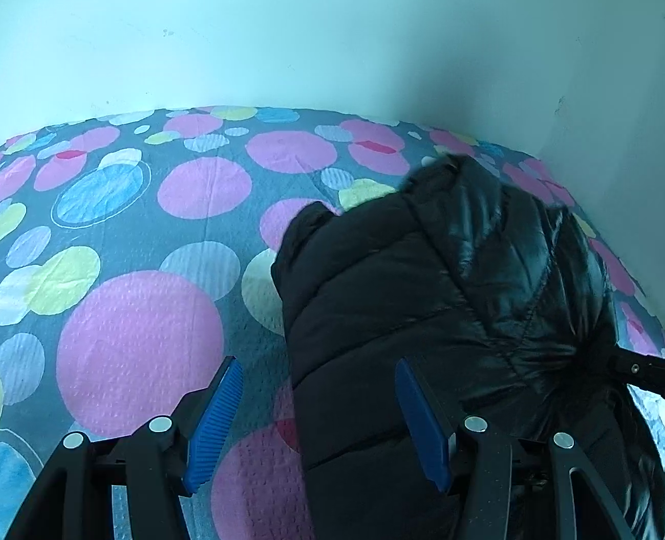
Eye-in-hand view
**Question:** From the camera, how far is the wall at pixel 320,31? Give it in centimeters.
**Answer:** Around 53.9cm.

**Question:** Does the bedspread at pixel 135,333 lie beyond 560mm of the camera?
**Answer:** No

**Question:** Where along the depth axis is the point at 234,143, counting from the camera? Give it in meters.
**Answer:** The camera is 0.487m from the point at 234,143.

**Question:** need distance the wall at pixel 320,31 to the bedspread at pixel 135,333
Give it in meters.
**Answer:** My estimate is 0.667m.

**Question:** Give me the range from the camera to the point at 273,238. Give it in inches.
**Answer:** 13.9in from the camera.

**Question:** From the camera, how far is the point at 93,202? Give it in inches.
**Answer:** It's about 13.3in away.

